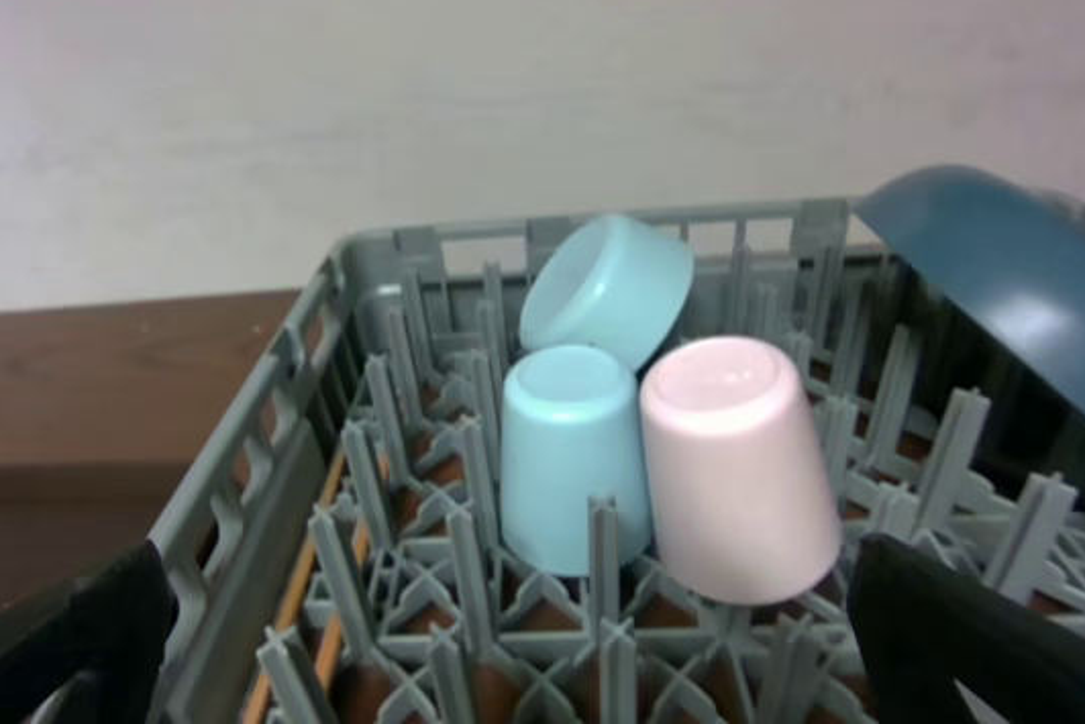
- deeper of the pale pink cup and the small light-blue bowl at <608, 294>: the small light-blue bowl
- measured distance the small light-blue bowl at <608, 294> to the pale pink cup at <745, 508>: 6 in
- the pale pink cup end-to-end length: 4 in
